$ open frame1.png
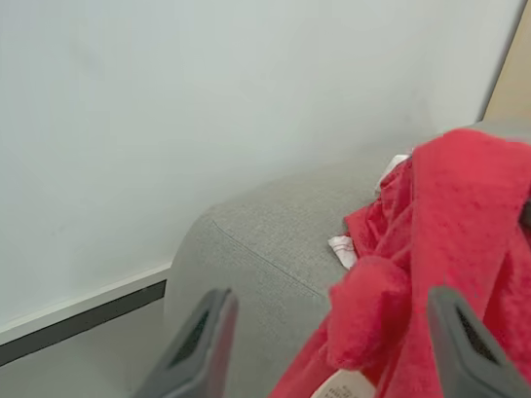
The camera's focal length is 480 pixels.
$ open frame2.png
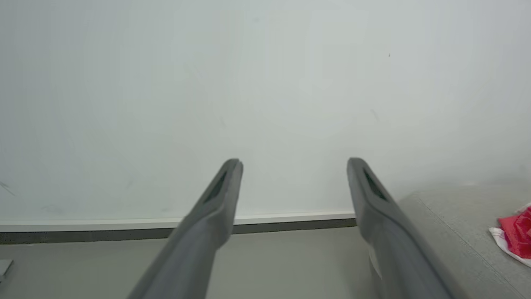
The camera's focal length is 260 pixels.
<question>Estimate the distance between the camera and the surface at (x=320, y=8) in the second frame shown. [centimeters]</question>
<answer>Approx. 55.2 cm</answer>
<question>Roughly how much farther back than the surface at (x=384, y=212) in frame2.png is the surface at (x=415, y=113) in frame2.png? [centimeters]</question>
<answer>Approx. 66.2 cm</answer>
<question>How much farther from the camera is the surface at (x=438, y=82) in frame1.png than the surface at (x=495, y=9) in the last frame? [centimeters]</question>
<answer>68.3 cm</answer>
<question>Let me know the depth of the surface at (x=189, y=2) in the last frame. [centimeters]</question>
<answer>Approx. 50.1 cm</answer>
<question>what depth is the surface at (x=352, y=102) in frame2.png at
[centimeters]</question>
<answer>Approx. 67.6 cm</answer>
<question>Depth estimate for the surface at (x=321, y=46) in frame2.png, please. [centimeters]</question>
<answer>Approx. 59.1 cm</answer>
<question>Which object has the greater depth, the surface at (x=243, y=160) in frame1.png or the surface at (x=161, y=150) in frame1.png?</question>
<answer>The surface at (x=243, y=160) in frame1.png</answer>
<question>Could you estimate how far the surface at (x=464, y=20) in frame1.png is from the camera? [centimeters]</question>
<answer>Approx. 126.1 cm</answer>
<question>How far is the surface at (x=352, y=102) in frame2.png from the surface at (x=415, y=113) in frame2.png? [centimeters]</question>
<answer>Approx. 22.3 cm</answer>
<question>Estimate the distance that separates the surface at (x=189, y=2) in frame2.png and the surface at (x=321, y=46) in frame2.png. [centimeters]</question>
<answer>Approx. 29.1 cm</answer>
